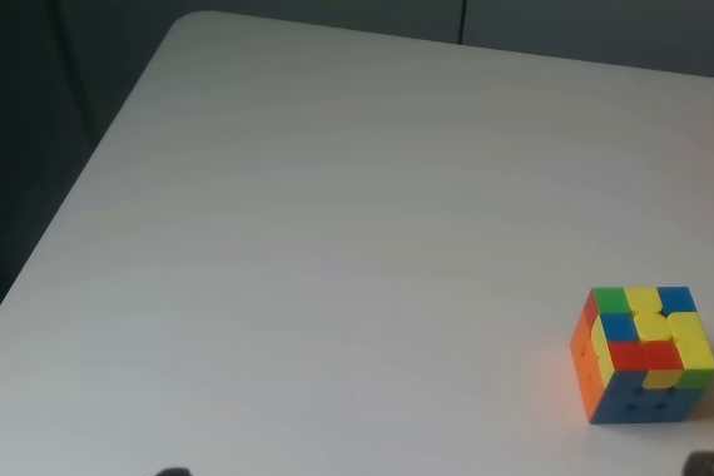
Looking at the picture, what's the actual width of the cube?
7.8 centimeters

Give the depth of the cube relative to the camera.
39.5 centimeters

